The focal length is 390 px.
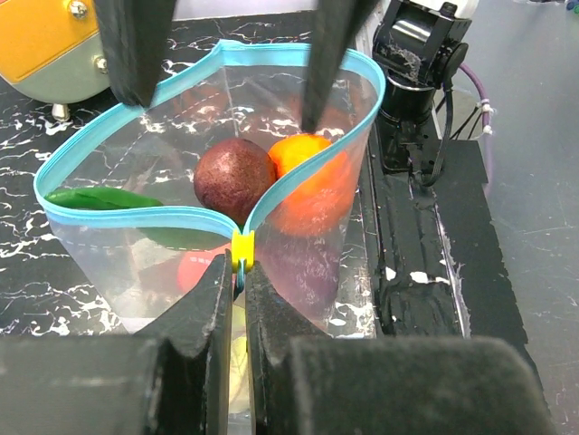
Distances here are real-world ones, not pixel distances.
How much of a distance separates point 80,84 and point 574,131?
62.6 centimetres

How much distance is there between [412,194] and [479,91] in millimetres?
183

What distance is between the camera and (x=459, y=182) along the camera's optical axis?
468 mm

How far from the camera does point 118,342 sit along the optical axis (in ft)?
0.109

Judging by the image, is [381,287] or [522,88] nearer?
[381,287]

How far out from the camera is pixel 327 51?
0.320 ft

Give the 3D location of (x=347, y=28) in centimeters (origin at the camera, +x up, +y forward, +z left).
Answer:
(4.5, 9.6, -1.4)

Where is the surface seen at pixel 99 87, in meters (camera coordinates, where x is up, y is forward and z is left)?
(0.183, 0.521, 0.267)

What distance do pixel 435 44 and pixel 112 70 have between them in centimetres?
37.0

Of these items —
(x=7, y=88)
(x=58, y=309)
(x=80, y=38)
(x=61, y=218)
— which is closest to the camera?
(x=61, y=218)

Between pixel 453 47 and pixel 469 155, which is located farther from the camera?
pixel 469 155

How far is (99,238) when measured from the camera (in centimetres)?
15.7

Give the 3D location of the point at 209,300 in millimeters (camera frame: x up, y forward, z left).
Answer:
(-22, 102, 21)

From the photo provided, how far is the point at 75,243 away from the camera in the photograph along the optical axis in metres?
0.160

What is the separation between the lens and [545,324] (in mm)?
387

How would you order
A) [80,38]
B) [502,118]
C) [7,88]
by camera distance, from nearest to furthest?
[80,38]
[502,118]
[7,88]

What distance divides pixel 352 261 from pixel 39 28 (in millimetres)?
440

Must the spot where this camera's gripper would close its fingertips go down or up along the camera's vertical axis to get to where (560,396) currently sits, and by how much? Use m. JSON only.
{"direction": "down", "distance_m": 0.132}

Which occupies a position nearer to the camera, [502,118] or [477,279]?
[477,279]

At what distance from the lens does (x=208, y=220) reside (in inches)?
5.68

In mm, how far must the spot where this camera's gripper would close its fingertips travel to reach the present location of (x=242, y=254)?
14

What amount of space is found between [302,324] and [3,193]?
1.751 ft

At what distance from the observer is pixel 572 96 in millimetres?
538

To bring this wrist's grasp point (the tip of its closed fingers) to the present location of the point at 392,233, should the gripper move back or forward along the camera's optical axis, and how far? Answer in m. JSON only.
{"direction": "forward", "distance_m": 0.291}

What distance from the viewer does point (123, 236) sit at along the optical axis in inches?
6.12

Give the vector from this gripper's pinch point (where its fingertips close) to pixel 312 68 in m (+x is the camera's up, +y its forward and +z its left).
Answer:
(0.058, -0.047, -0.025)

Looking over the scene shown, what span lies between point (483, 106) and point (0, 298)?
24.36 inches
